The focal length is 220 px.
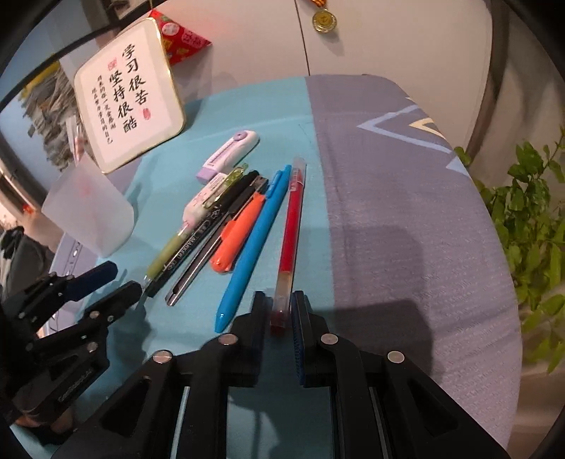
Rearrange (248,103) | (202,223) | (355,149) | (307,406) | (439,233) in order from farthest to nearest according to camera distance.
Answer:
(248,103) > (355,149) > (202,223) > (439,233) > (307,406)

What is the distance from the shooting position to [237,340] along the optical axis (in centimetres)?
7.7

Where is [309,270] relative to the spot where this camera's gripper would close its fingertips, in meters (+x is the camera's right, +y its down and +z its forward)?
(0.017, -0.018, 0.007)

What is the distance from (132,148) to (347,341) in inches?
15.07

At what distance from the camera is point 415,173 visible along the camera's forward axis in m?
0.159

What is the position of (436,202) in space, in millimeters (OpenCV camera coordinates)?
(126, -31, 141)

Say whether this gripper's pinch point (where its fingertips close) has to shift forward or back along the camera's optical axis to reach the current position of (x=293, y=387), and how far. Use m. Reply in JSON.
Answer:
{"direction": "back", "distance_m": 0.028}

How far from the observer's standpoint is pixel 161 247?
0.564ft

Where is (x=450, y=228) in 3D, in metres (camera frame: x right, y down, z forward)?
(0.128, -0.009, 0.128)

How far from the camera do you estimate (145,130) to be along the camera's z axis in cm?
26.1

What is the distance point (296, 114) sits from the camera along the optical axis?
238mm

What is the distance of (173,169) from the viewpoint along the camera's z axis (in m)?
0.231

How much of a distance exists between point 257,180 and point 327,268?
0.306 ft

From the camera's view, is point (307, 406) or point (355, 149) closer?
point (307, 406)

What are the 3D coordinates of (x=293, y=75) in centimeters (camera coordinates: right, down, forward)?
(3.3, -43.9, 45.1)

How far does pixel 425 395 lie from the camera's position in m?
0.045

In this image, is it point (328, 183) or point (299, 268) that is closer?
point (299, 268)

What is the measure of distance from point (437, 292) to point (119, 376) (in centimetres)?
24.4

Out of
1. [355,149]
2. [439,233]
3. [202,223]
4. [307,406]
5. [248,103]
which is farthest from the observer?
[248,103]

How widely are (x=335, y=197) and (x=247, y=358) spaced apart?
131 millimetres

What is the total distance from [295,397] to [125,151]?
396mm

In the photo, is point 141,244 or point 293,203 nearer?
point 293,203

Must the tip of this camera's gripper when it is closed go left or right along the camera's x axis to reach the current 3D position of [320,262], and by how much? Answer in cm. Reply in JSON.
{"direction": "right", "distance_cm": 2.4}

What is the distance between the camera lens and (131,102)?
23.1 cm

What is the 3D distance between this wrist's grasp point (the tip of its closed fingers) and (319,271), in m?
0.030

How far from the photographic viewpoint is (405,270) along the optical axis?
4.80 inches

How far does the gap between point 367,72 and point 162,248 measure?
59.7 centimetres
